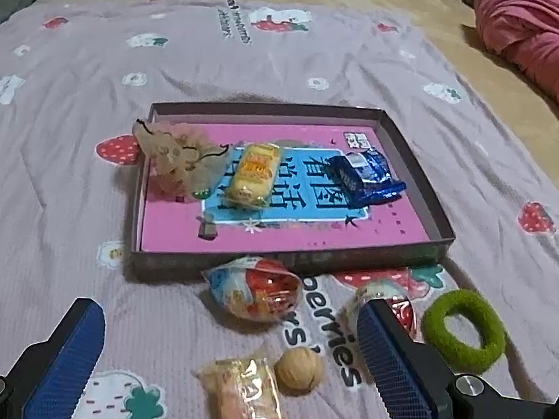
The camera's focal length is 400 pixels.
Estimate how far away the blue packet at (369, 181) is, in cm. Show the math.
Real size ≈ 6.6 cm
Opposite edges: (352, 152), (382, 203)
Apparent size = √((382 - 352)² + (203 - 152)²) = 59 px
Distance = focal length · real size / apparent size = 400 · 6.6 / 59 = 44.7 cm
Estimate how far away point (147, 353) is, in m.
0.28
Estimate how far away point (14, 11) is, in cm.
92.5
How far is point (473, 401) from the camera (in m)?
0.07
